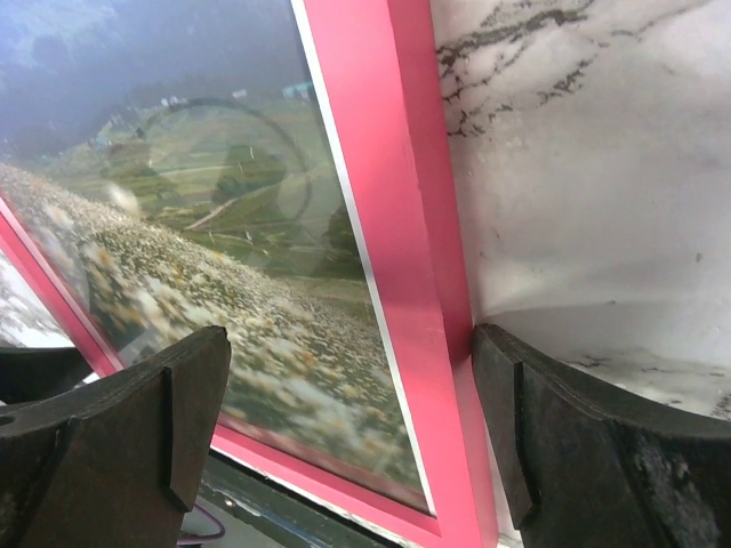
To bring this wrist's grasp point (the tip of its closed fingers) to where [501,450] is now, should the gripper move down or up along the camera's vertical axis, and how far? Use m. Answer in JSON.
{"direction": "down", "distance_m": 0.027}

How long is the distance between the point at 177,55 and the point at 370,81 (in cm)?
8.1

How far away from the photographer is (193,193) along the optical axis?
7.15 inches

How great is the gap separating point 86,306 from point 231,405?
0.449 ft

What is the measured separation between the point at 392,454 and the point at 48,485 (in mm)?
173

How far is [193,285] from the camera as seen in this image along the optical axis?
225 millimetres

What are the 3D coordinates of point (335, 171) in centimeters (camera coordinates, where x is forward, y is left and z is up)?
(13.8, 1.0, 3.2)

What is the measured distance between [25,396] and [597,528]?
0.425 meters

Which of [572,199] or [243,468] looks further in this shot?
[243,468]

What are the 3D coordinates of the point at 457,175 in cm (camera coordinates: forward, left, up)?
(12.2, -2.4, 2.8)

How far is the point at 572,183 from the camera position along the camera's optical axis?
108 mm

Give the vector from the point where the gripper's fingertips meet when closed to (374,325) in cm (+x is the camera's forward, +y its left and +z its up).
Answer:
(2.2, -0.8, 0.1)

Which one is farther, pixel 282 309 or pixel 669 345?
pixel 282 309

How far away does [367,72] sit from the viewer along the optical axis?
0.101 metres

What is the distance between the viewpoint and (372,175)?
0.116 meters

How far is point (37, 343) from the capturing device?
52.0 cm

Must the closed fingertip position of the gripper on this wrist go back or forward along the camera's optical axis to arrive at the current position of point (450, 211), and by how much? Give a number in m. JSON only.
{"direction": "back", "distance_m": 0.024}

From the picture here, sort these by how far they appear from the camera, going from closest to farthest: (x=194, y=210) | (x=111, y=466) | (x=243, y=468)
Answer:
(x=111, y=466)
(x=194, y=210)
(x=243, y=468)

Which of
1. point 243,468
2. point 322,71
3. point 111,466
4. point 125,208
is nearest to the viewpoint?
point 111,466

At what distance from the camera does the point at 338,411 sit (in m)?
0.220

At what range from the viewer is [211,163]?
0.545 feet

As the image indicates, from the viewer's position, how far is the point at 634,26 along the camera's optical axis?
8.5 centimetres

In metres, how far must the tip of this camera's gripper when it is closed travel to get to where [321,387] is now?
0.077

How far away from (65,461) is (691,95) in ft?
0.421

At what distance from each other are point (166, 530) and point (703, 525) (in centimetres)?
10.3

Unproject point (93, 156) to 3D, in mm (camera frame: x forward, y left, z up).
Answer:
(205, 128, 55)
